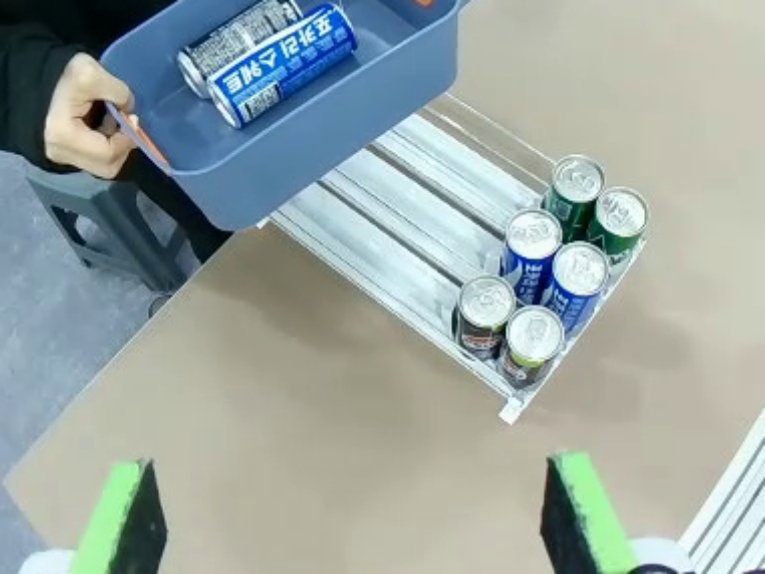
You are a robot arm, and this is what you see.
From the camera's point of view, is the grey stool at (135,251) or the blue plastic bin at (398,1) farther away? grey stool
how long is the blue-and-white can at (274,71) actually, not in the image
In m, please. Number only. 0.134
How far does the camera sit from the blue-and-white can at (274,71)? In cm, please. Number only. 59.8
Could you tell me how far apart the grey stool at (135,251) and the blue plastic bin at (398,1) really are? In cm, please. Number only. 114.5
